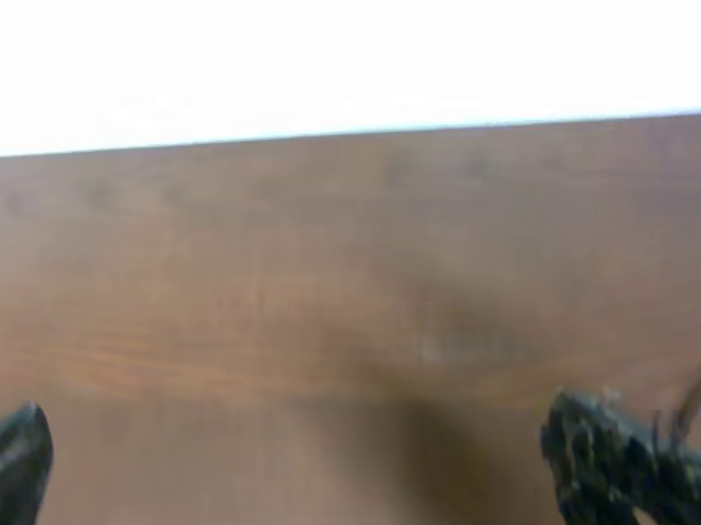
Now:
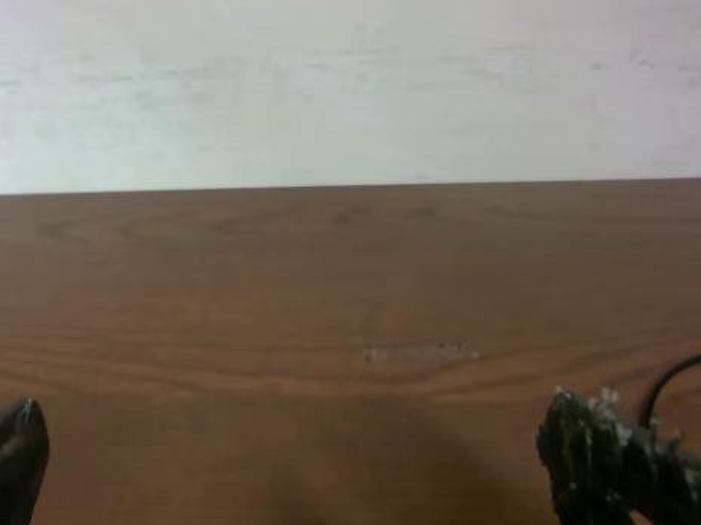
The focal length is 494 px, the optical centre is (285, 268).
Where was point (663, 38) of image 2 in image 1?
out of view
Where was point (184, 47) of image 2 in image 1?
out of view
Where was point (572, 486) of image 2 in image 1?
on the gripper
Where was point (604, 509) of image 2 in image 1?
on the gripper
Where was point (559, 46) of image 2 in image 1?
out of view
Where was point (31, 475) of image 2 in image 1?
on the gripper
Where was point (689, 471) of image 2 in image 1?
on the gripper
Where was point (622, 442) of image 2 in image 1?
on the gripper
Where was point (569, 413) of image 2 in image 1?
on the gripper
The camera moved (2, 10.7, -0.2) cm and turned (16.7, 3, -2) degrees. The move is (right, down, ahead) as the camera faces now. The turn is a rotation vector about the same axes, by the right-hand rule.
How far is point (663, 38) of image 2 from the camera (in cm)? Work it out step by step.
Match in image 1: out of view, so can't triangulate
Estimated depth ~ 49.9 cm
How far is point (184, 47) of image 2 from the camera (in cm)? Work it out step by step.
Match in image 1: out of view, so can't triangulate
Estimated depth ~ 53.2 cm
